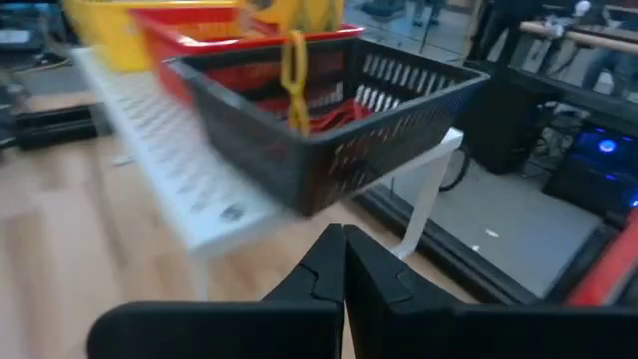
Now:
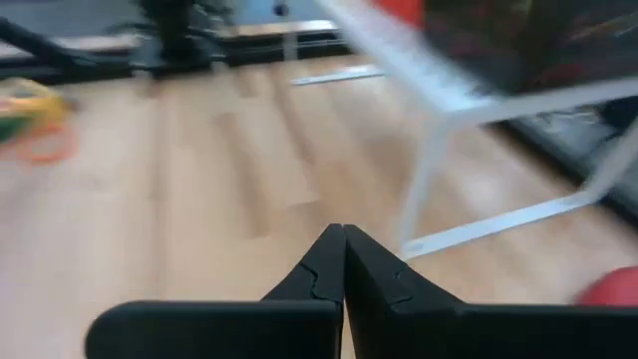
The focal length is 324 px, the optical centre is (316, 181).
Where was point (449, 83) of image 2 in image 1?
[206, 201]
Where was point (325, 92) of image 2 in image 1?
hidden
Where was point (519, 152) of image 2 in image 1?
[354, 207]
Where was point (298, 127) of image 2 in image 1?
[115, 220]
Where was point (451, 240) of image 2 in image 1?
hidden
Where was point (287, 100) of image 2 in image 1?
[105, 186]
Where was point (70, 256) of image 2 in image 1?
out of view
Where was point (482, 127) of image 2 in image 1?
hidden
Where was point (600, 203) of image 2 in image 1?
[422, 250]
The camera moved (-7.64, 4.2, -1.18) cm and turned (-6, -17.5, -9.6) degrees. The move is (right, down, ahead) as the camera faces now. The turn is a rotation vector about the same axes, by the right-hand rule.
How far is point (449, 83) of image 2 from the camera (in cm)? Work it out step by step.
Same point in image 1: (206, 201)
Lens distortion: small
With the camera's turn undone = (206, 201) rotated by (6, 17.5, 9.6) degrees = (310, 157)
Shift in x = 310 - 449 = -139 px
Pixels from centre = 310 - 316 = -6 px
Depth = (focal length × move right - pixels from centre × move ahead) / shift = (324 × (-7.64) - (-6) × (-1.18)) / (-139) = (-2475.36 - 7.08) / (-139) = -2482.44 / (-139) = 17.9 cm
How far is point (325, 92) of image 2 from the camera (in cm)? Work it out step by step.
Same point in image 1: hidden, so can't triangulate
Depth ≈ 44.9 cm
